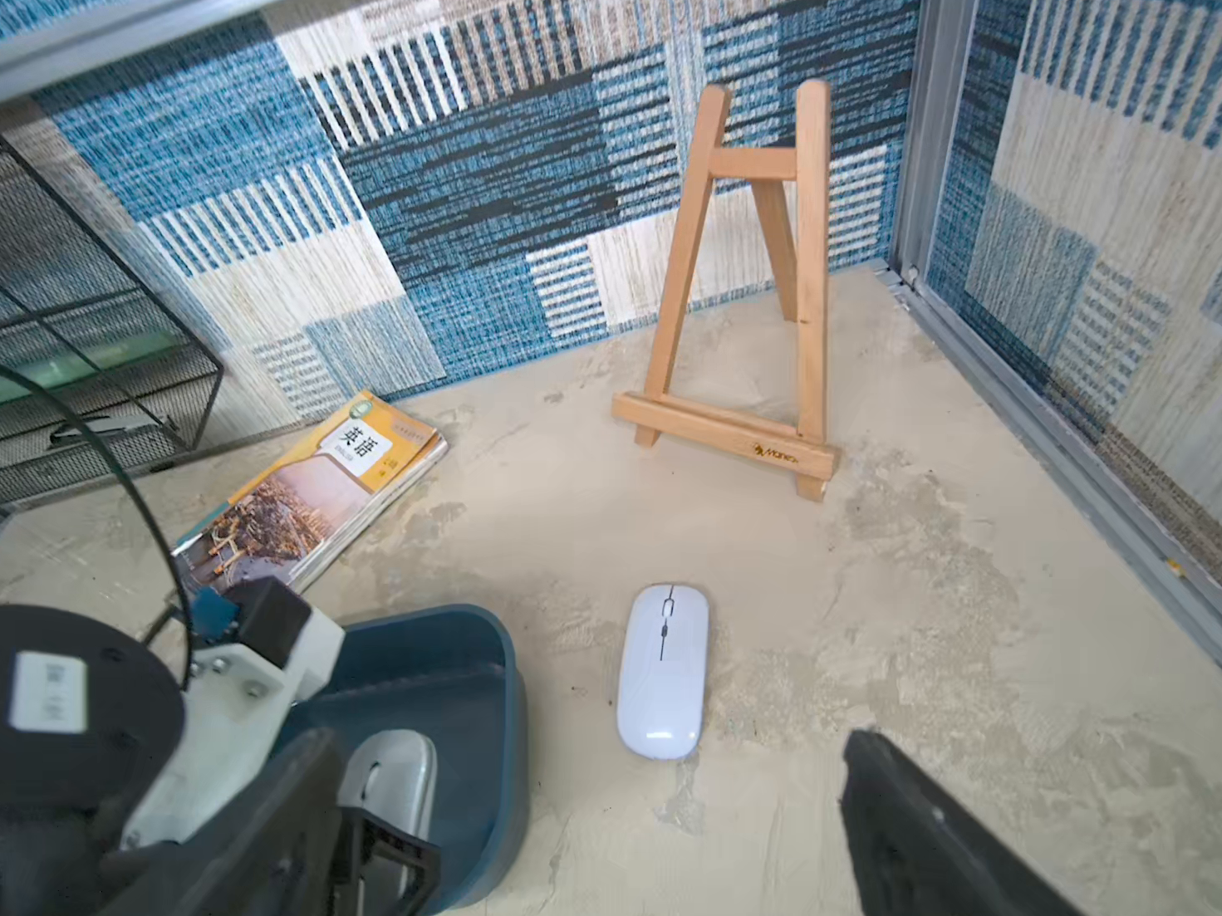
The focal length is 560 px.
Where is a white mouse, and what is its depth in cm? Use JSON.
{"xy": [664, 646], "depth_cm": 38.5}
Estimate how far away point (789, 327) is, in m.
0.598
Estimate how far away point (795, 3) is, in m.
0.500
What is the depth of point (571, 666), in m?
0.419
